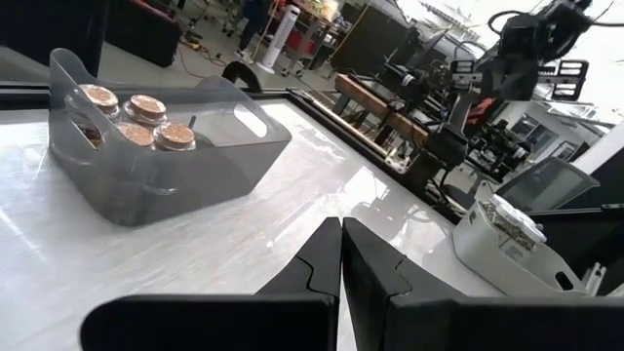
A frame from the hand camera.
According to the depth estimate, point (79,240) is 22.3 cm from the camera.
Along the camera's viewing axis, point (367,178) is 62.2 cm out.
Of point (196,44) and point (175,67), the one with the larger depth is point (196,44).
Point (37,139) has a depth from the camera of 27.3 cm.
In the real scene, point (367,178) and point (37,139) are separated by 49.2 cm, point to point.
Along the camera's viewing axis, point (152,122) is 28.0 cm out.
